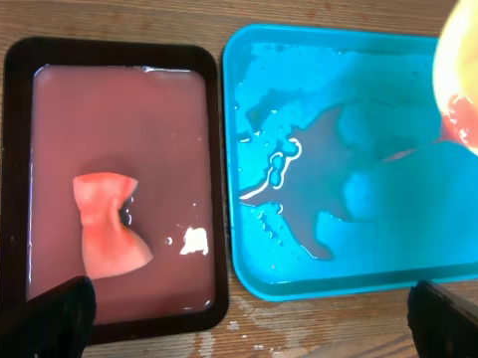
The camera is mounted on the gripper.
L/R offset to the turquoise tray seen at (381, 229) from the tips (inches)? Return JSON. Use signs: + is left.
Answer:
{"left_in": -6}
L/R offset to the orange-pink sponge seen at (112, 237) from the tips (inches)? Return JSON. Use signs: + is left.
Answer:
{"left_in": 5}
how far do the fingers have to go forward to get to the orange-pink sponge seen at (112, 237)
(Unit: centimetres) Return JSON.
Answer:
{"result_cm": 16}
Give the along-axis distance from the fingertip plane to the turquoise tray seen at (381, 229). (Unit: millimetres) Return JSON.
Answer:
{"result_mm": 242}
